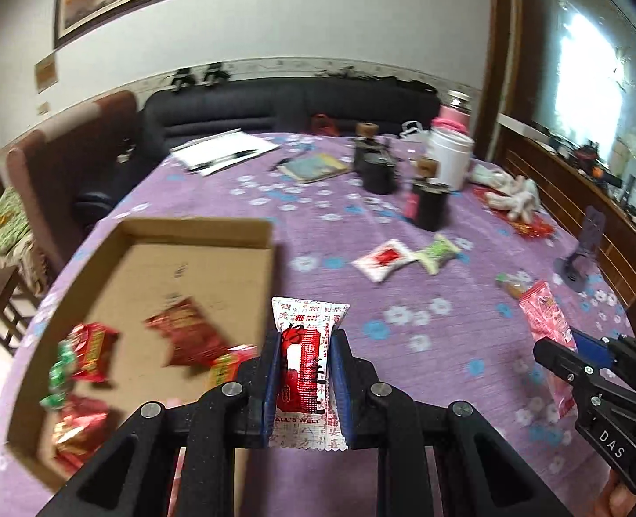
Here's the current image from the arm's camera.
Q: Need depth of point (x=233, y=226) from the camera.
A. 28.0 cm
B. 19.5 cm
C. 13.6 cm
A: A.
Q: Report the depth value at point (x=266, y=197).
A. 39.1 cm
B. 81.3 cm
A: A.
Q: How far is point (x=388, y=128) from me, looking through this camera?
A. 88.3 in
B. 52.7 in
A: B.
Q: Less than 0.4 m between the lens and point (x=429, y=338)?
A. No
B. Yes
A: B.
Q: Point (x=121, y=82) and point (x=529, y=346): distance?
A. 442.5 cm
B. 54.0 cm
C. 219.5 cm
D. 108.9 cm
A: C.
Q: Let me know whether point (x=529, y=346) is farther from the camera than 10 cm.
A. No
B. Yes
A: B.
